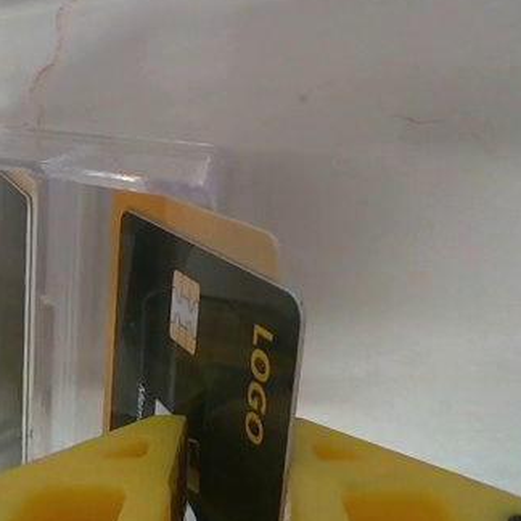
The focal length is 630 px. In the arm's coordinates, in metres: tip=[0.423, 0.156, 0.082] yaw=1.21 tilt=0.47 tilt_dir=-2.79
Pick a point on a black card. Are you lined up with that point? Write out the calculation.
Black card: at (214, 372)
Going straight down, the gripper lands at: (232, 446)
Offset right in the image: about -0.002 m
Offset up in the image: about 0.013 m
Image right, in the arm's axes = (cos(yaw), sin(yaw)) = (cos(1.21), sin(1.21)) = (0.353, 0.936)
Image up, in the arm's axes = (-sin(yaw), cos(yaw)) = (-0.936, 0.353)
Move = offset right * image right + offset up * image up = -0.002 * (0.353, 0.936) + 0.013 * (-0.936, 0.353) = (-0.013, 0.003) m
Target = tip + move = (0.423, 0.156) + (-0.013, 0.003) = (0.410, 0.159) m
Distance to move = sqrt((-0.013)^2 + 0.003^2) = 0.013 m
Lined up (within 0.02 m)? 0.013 < 0.02, so yes
